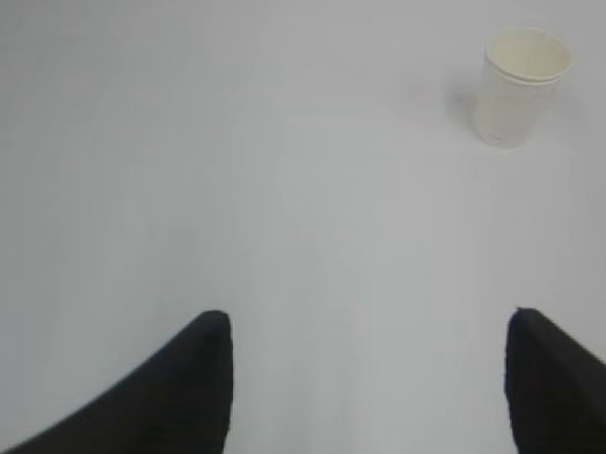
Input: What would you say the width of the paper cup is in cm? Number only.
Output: 5.9
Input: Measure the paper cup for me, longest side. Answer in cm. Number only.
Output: 10.4
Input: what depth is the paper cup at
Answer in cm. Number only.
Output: 51.1
